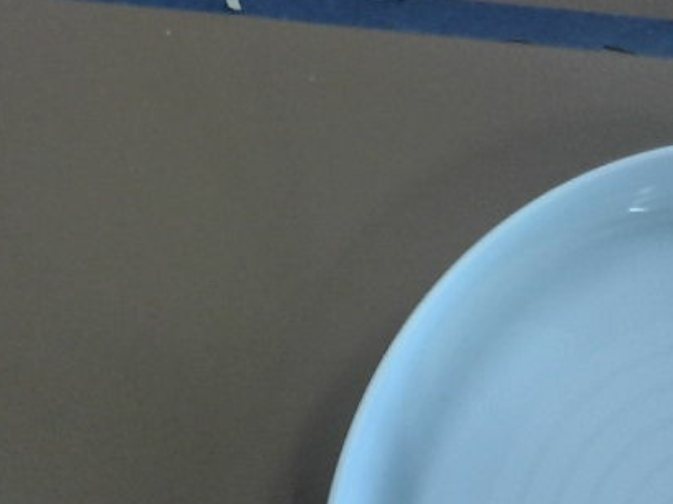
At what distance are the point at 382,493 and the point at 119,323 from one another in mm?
68

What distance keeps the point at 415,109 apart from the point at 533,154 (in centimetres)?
3.0

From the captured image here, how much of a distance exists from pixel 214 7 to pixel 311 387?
9.3 cm

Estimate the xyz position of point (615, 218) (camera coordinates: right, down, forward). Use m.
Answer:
(0.061, -0.007, 0.172)

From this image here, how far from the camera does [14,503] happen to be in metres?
0.17

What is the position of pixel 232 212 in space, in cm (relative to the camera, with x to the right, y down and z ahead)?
(-2.4, -0.9, 17.7)

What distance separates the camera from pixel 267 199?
0.18 m

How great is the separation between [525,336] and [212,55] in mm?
97

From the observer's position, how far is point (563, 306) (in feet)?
0.57

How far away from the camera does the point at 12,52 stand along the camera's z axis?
17.6 cm

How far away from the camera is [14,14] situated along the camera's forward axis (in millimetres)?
177

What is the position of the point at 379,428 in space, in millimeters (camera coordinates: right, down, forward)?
(9, 37, 161)

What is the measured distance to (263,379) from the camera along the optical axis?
0.569 feet

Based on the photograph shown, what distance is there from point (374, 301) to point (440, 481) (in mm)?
41

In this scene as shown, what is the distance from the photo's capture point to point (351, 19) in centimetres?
18.6

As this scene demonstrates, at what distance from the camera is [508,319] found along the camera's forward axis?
0.17m

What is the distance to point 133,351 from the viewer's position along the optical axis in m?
0.17

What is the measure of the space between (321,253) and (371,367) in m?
0.03
